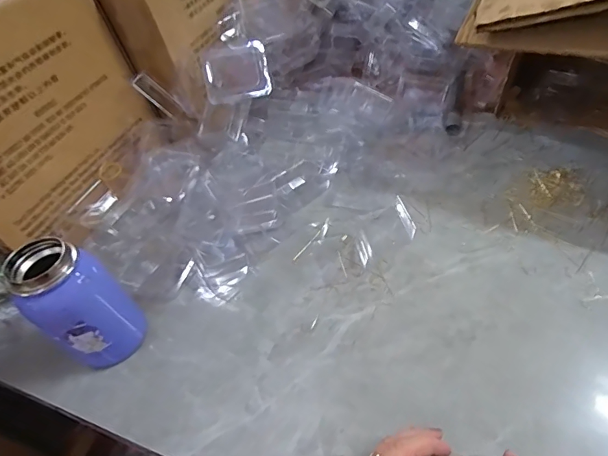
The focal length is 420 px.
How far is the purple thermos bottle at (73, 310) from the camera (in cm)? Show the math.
Edges: (15, 250), (137, 351)
Real span ≈ 15.5 cm
Span in pixels = sqrt((137 - 15)^2 + (351 - 250)^2) = 158 px
Depth = focal length * real span / span in pixels = 420 * 15.5 / 158 = 41.2 cm
